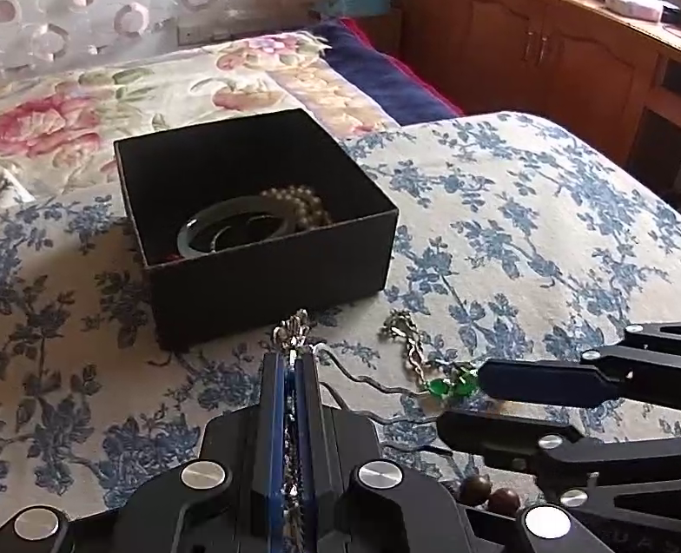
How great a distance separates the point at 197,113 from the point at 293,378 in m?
1.066

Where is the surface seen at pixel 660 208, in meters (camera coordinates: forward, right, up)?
(0.395, 0.275, 0.052)

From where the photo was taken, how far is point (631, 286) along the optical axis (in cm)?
32.1

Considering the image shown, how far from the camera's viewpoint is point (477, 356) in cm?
27.2

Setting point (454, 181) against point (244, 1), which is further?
point (244, 1)

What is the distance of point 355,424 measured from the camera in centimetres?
9.8

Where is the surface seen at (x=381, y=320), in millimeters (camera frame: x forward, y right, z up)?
(287, 22, -24)

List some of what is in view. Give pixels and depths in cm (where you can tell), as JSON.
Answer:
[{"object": "wooden cabinet", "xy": [552, 46], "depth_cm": 136.5}, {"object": "dark bangle", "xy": [234, 233]}]

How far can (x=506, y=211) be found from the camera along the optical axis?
0.372m

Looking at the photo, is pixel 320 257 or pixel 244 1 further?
pixel 244 1

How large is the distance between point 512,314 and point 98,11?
2022 millimetres

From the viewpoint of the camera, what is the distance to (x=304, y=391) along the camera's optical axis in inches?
4.18

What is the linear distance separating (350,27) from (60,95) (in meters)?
0.850

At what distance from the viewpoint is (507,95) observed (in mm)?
1586

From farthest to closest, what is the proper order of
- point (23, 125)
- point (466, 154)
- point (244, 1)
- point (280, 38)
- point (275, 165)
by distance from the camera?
point (244, 1) → point (280, 38) → point (23, 125) → point (466, 154) → point (275, 165)

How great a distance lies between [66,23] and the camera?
5.460ft

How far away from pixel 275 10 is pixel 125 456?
86.28 inches

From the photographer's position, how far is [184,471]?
3.07 inches
